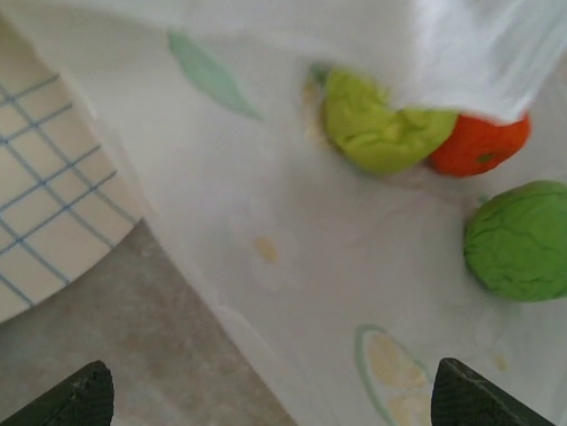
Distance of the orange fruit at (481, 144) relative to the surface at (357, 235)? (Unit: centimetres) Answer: Around 9.0 cm
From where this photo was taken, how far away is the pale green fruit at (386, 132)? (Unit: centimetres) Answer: Around 22.7 cm
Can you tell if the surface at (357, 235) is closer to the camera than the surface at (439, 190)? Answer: Yes
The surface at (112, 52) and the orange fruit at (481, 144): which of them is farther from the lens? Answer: The orange fruit at (481, 144)
